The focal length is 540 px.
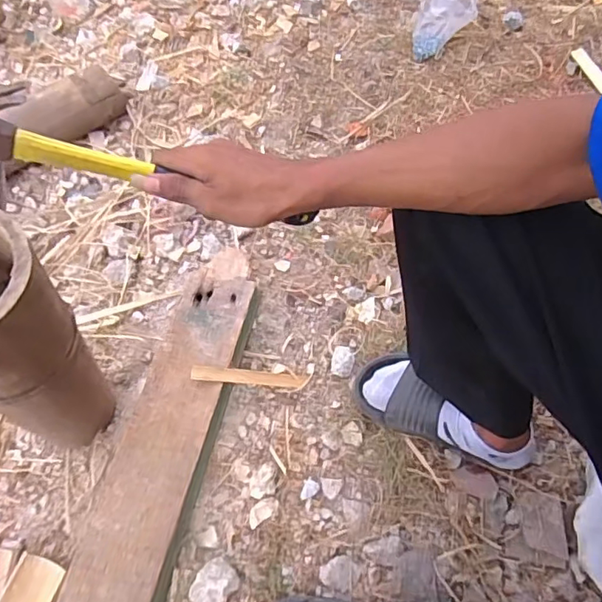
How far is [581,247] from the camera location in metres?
0.414

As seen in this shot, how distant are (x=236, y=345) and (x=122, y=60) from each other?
27.18 inches

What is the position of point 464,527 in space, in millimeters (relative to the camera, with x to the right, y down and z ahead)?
(222, 292, 740)

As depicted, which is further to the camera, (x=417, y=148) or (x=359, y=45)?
(x=359, y=45)

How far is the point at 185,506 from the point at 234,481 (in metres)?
0.068

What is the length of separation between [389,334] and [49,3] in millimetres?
1057

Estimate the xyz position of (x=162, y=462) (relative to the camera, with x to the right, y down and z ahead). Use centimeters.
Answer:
(-17.4, 20.1, 77.6)

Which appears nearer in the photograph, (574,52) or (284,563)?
(284,563)

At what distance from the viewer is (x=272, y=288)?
90.1 cm

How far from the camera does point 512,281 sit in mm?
436

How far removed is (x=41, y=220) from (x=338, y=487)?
670 mm

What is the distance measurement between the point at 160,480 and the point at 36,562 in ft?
0.547

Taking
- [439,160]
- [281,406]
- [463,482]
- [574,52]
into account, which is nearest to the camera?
[439,160]

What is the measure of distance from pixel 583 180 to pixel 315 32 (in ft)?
2.980

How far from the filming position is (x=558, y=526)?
728 millimetres

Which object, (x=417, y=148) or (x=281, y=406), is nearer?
(x=417, y=148)

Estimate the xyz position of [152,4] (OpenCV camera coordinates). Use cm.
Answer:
(-32.8, -66.8, 116.1)

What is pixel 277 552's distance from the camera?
30.14 inches

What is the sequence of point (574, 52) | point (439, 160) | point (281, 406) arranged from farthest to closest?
point (574, 52), point (281, 406), point (439, 160)

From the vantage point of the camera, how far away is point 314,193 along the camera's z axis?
1.318 feet

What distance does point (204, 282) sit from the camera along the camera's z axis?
2.871 feet

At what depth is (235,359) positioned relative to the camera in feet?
2.739

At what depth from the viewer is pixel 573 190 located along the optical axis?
1.174 feet
